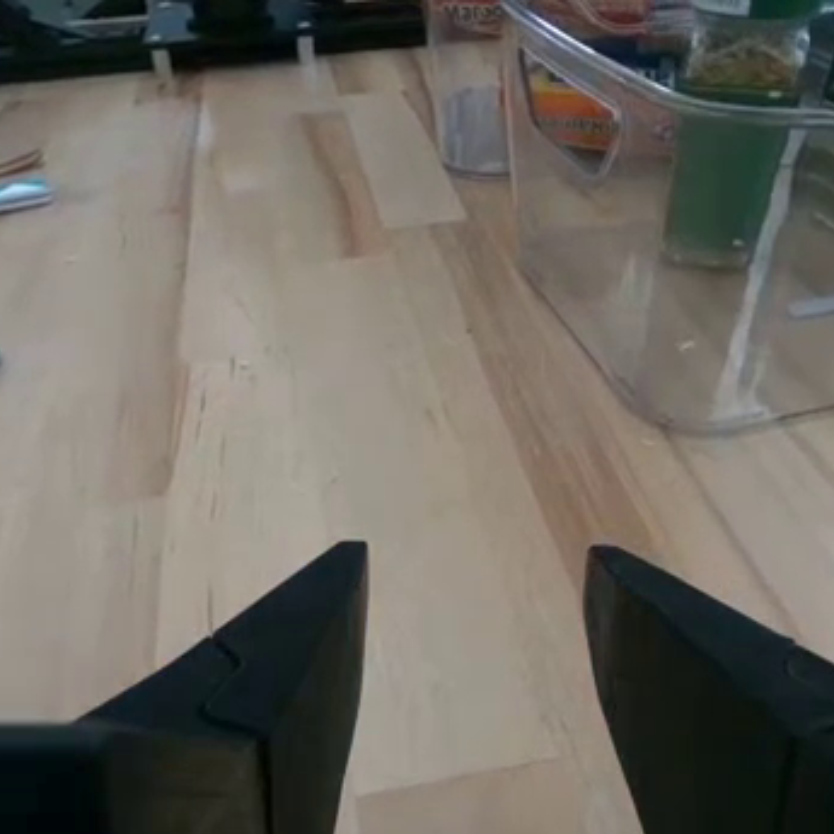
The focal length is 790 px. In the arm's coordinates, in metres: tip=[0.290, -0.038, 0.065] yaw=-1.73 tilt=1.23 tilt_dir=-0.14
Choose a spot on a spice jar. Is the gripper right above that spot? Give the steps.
Spice jar: pixel (748, 49)
Going straight down, the gripper lands at: (482, 825)
Gap right in the picture ≈ 0.091 m
Gap up in the picture ≈ 0.189 m
Picture right, in the arm's axes = (cos(yaw), sin(yaw)) = (cos(-1.73), sin(-1.73)) = (-0.159, -0.987)
Picture up, in the arm's axes = (-sin(yaw), cos(yaw)) = (0.987, -0.159)
Move = gap right × picture right + gap up × picture up = 0.091 × (-0.159, -0.987) + 0.189 × (0.987, -0.159) = (0.172, -0.120) m
Goal = tip + move = (0.290, -0.038) + (0.172, -0.120) = (0.462, -0.158) m
Distance to move = √(0.172² + (-0.120)²) = 0.210 m
Lined up (within 0.02 m)? 0.210 ≥ 0.02, so no
